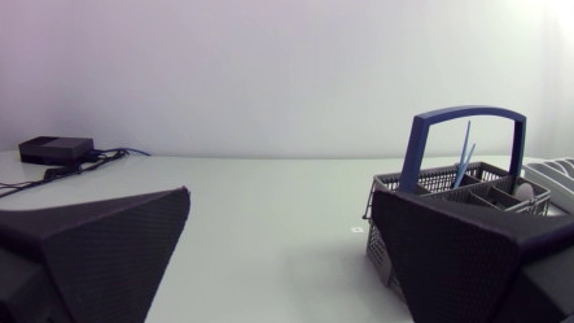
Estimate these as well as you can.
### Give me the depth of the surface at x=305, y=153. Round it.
0.82 m

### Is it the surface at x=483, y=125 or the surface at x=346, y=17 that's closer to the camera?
the surface at x=346, y=17

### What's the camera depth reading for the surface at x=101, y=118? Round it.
0.75 m

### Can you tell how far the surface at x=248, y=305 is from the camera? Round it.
0.30 m

